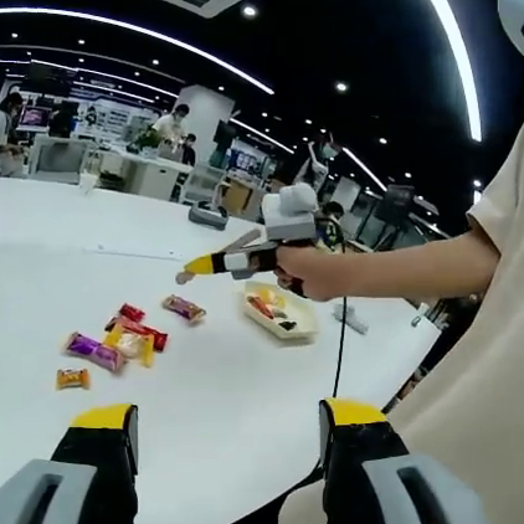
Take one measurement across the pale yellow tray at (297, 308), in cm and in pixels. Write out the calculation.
Physical span ≈ 20.0 cm
Edge pixels: (243, 294), (317, 331)
Span in pixels = √((317 - 243)² + (331 - 294)²) = 83 px
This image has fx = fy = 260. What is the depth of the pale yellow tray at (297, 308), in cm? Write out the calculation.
Distance from the camera = focal length × physical span / span in pixels = 260 × 20.0 / 83 = 62.7 cm
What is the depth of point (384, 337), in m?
0.790
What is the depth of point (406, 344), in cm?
81.9
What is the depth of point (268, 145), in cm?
531.9
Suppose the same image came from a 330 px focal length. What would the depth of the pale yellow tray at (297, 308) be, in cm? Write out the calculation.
Distance from the camera = focal length × physical span / span in pixels = 330 × 20.0 / 83 = 79.5 cm
